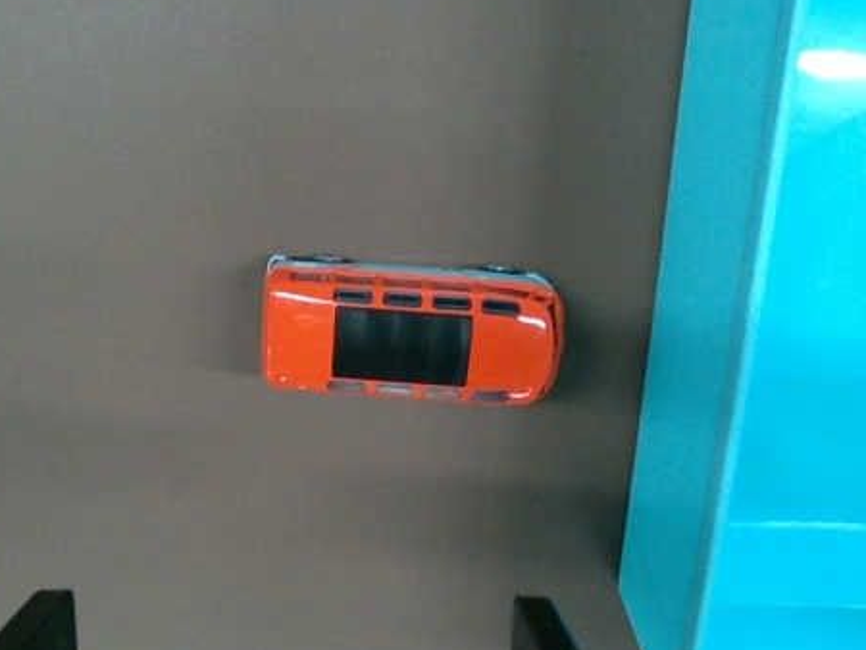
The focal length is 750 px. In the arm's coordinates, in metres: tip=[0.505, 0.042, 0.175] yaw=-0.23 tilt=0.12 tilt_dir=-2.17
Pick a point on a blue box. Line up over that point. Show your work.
Blue box: pixel (791, 550)
Going straight down, the gripper lands at: (337, 385)
Gap right in the image: about 0.216 m
Gap up in the image: about -0.083 m
Image right, in the arm's axes = (cos(yaw), sin(yaw)) = (cos(-0.23), sin(-0.23)) = (0.974, -0.228)
Image up, in the arm's axes = (-sin(yaw), cos(yaw)) = (0.228, 0.974)
Move = gap right * image right + gap up * image up = 0.216 * (0.974, -0.228) + (-0.083) * (0.228, 0.974) = (0.191, -0.130) m
Target = tip + move = (0.505, 0.042) + (0.191, -0.130) = (0.696, -0.088) m
Length of the move = sqrt(0.191^2 + (-0.130)^2) = 0.231 m
Already lined up (within 0.02 m)? 0.231 >= 0.02, so no
